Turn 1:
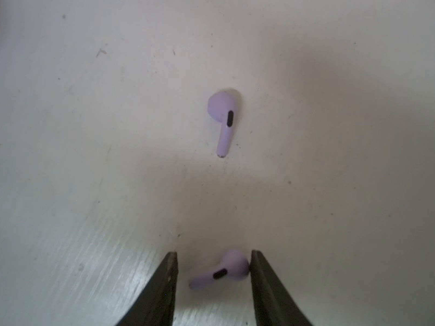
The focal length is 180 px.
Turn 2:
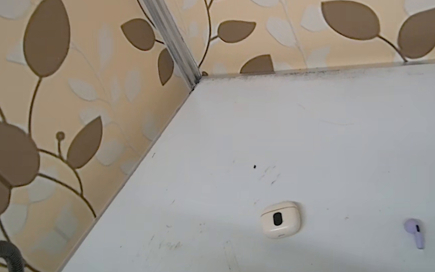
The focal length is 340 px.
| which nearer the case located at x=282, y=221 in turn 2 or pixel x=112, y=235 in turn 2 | the case located at x=282, y=221 in turn 2 |
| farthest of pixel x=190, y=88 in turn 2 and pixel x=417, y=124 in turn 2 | pixel x=190, y=88 in turn 2 |
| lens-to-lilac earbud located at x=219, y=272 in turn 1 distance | 10 centimeters |
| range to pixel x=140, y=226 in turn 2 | 59 centimeters |
